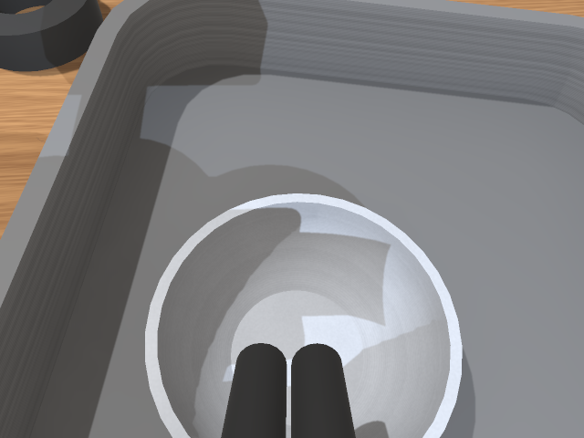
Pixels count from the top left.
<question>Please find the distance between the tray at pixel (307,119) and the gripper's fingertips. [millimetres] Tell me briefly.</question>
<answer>Something like 126 mm.</answer>
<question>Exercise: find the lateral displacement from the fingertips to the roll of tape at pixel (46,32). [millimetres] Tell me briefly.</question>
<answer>Something like 102 mm left.</answer>
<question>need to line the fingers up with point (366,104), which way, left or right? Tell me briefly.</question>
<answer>right</answer>
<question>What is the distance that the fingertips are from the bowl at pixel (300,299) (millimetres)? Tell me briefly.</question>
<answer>My estimate: 57 mm.</answer>
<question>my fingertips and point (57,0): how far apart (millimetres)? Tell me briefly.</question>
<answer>I estimate 193 mm.</answer>
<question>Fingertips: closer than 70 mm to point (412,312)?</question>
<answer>Yes</answer>
